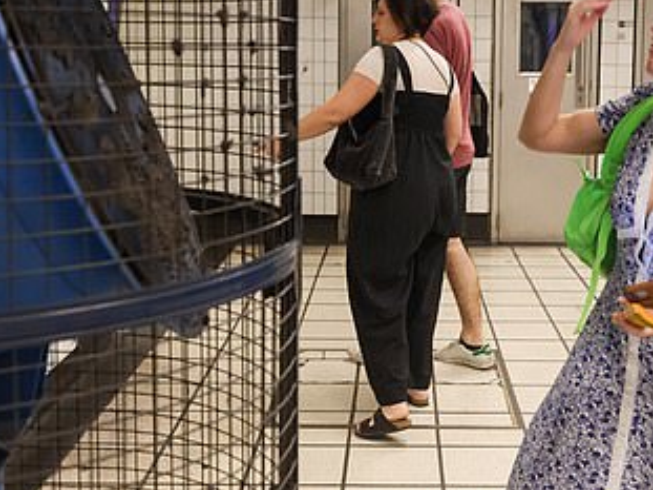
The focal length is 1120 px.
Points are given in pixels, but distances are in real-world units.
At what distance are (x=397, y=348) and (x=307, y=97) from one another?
4465 mm

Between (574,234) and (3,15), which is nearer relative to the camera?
(3,15)

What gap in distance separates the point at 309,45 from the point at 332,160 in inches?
170

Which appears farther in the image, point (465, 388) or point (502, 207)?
point (502, 207)

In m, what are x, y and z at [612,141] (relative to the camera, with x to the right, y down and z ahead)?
(0.53, -0.19, 2.03)

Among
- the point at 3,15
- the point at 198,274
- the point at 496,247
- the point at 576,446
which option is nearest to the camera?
the point at 3,15

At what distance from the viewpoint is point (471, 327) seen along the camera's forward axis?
4.64 metres

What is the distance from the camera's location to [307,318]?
18.6 feet

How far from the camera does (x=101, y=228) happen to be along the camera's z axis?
3.53 feet

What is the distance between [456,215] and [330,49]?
408cm

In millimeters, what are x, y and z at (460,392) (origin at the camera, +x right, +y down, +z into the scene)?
(531, 578, 4438)

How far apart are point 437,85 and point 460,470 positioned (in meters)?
1.25

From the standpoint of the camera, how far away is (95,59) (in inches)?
50.1

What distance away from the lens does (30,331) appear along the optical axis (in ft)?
3.36

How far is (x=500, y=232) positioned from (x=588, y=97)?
113 cm

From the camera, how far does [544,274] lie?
6858mm

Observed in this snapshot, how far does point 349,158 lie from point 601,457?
181 cm

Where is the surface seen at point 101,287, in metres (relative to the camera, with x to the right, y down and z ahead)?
(-0.22, 0.04, 1.13)

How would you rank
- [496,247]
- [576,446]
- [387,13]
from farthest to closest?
[496,247]
[387,13]
[576,446]

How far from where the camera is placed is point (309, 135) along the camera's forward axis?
312 centimetres

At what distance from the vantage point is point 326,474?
361 cm

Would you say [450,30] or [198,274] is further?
[450,30]

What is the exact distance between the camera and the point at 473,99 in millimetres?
5001
